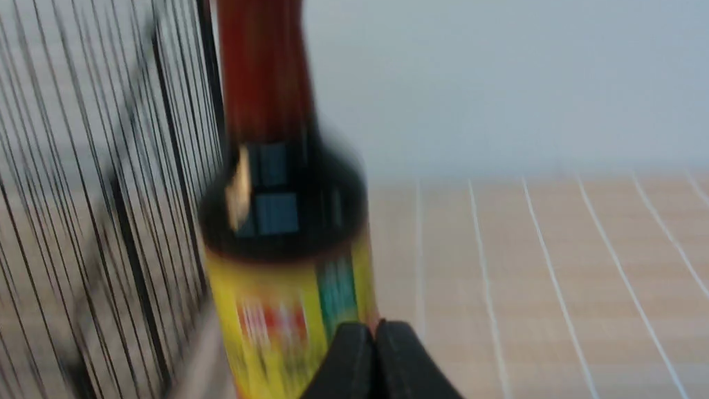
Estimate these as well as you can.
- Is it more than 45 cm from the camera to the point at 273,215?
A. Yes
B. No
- B
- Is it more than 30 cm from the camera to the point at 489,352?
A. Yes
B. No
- A
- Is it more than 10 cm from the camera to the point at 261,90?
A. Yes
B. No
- A
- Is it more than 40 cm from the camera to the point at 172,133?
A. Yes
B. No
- A
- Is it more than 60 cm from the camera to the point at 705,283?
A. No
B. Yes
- A
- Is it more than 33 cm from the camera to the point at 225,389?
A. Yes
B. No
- A
